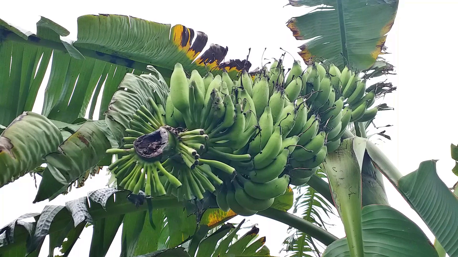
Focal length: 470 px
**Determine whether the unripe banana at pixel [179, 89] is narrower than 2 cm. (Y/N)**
N

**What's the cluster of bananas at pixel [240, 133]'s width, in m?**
It measures about 0.365 m.

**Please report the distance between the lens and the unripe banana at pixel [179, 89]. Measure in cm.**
Approximately 112.9 cm.

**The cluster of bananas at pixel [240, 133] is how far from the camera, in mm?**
The cluster of bananas at pixel [240, 133] sits about 1153 mm away.

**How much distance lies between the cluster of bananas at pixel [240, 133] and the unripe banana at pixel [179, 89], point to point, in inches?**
Somewhere around 7.2 in.

